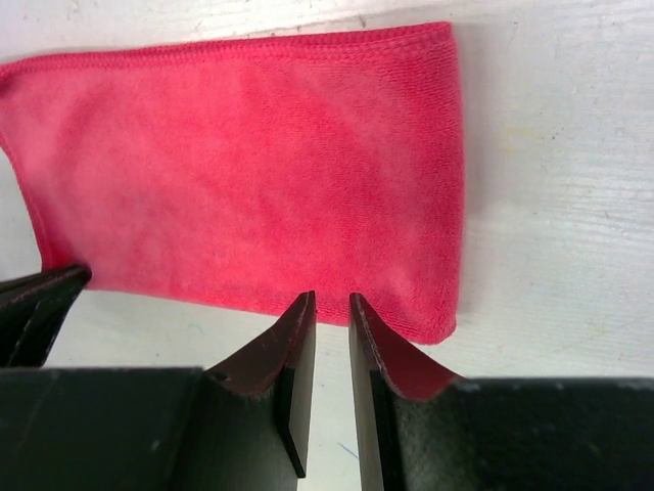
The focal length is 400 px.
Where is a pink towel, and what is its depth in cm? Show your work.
Pixel: (243, 174)
Edges: (223, 41), (245, 309)
Span in the image = √((245 − 223)² + (309 − 41)²) = 269 px
Physical span ≈ 15.2 cm
Depth = focal length × physical span ÷ span in the image = 400 × 15.2 ÷ 269 = 22.6 cm
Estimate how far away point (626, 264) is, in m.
0.18
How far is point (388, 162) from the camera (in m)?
0.18
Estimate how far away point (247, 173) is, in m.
0.21
